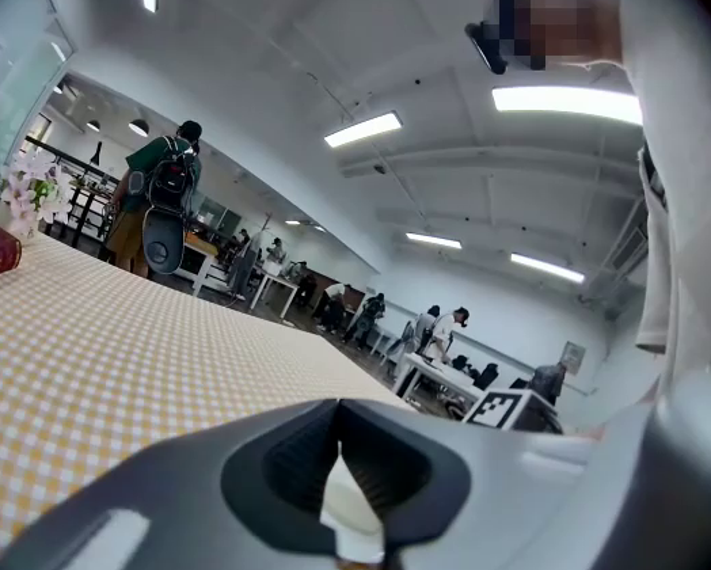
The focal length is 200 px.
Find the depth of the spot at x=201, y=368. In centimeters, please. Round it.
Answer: Depth: 27 cm.
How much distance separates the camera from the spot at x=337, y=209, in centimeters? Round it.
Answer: Around 422 cm.
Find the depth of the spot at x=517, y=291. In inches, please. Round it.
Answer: 147 in.
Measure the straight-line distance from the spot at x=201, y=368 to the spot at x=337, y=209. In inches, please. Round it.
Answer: Approximately 170 in.
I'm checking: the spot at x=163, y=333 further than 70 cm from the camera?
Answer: No
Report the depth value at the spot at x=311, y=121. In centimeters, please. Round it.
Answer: Its depth is about 300 cm.
